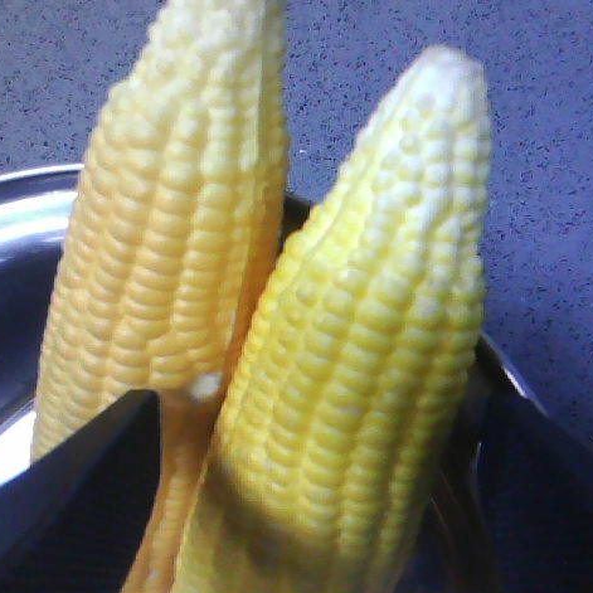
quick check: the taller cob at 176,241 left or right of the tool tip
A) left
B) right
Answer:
A
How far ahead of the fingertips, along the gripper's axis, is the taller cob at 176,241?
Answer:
5 millimeters
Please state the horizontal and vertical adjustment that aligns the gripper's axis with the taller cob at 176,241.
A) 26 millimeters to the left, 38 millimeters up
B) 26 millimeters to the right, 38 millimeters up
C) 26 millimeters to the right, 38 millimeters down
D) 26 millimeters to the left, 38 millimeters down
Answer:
A
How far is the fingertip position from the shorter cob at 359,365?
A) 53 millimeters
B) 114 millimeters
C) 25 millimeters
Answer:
C
